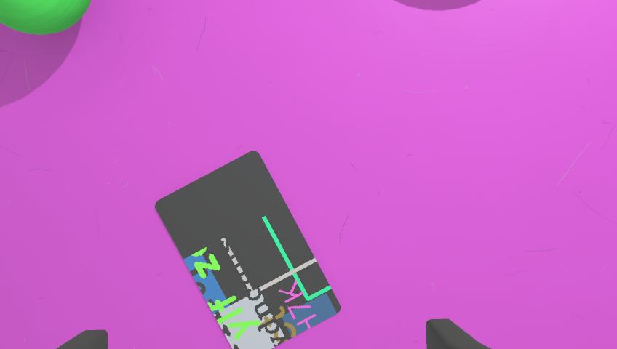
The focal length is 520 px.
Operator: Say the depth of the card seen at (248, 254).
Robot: 240 mm
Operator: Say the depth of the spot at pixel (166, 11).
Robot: 235 mm
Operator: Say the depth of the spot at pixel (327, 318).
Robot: 242 mm
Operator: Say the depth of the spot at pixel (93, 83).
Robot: 236 mm
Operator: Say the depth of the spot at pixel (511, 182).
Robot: 243 mm
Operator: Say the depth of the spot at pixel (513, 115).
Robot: 241 mm
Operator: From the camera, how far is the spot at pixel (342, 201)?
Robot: 241 mm
